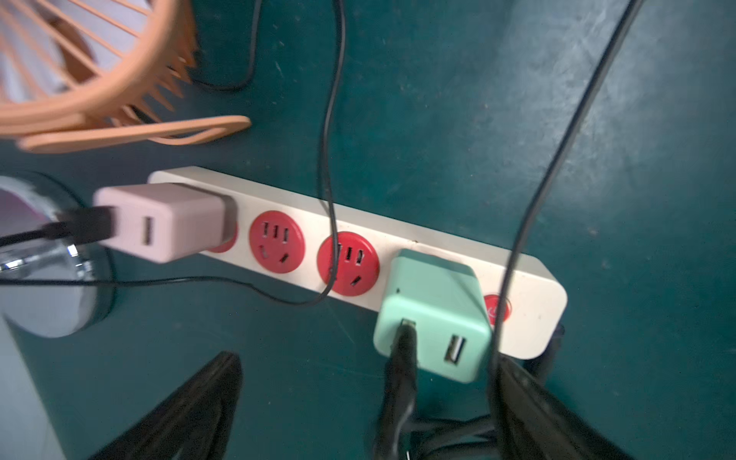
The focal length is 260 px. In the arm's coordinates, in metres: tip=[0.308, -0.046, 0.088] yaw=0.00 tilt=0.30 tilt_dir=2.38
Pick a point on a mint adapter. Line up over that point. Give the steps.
Mint adapter: pixel (434, 311)
Where the gripper would land: (370, 349)
Gap right in the image ≈ 0.025 m
Gap up in the image ≈ 0.019 m
Image right, in the arm's axes = (cos(yaw), sin(yaw)) = (cos(0.00), sin(0.00)) = (1.000, 0.000)
Image up, in the arm's axes = (-sin(yaw), cos(yaw)) = (0.000, 1.000)
Move = gap right × image right + gap up × image up = 0.025 × (1.000, 0.000) + 0.019 × (0.000, 1.000) = (0.025, 0.019) m
Goal = tip + move = (0.308, -0.046) + (0.025, 0.019) = (0.333, -0.027) m
Length of the move = √(0.025² + 0.019²) = 0.031 m
Already lined up (within 0.02 m)? 0.031 ≥ 0.02, so no
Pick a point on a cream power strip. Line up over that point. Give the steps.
Cream power strip: pixel (422, 241)
Where the gripper would land: (370, 349)
Gap right in the image ≈ 0.019 m
Gap up in the image ≈ 0.030 m
Image right, in the arm's axes = (cos(yaw), sin(yaw)) = (cos(0.00), sin(0.00)) = (1.000, 0.000)
Image up, in the arm's axes = (-sin(yaw), cos(yaw)) = (0.000, 1.000)
Move = gap right × image right + gap up × image up = 0.019 × (1.000, 0.000) + 0.030 × (0.000, 1.000) = (0.019, 0.030) m
Goal = tip + move = (0.308, -0.046) + (0.019, 0.030) = (0.327, -0.016) m
Length of the move = √(0.019² + 0.030²) = 0.036 m
Already lined up (within 0.02 m)? 0.036 ≥ 0.02, so no
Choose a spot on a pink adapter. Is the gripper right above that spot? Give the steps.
Pink adapter: pixel (167, 220)
Where the gripper would land: (370, 349)
Gap right in the image ≈ -0.088 m
Gap up in the image ≈ 0.046 m
Image right, in the arm's axes = (cos(yaw), sin(yaw)) = (cos(0.00), sin(0.00)) = (1.000, 0.000)
Image up, in the arm's axes = (-sin(yaw), cos(yaw)) = (0.000, 1.000)
Move = gap right × image right + gap up × image up = -0.088 × (1.000, 0.000) + 0.046 × (0.000, 1.000) = (-0.088, 0.046) m
Goal = tip + move = (0.308, -0.046) + (-0.088, 0.046) = (0.220, 0.000) m
Length of the move = √((-0.088)² + 0.046²) = 0.099 m
Lined up (within 0.02 m)? 0.099 ≥ 0.02, so no
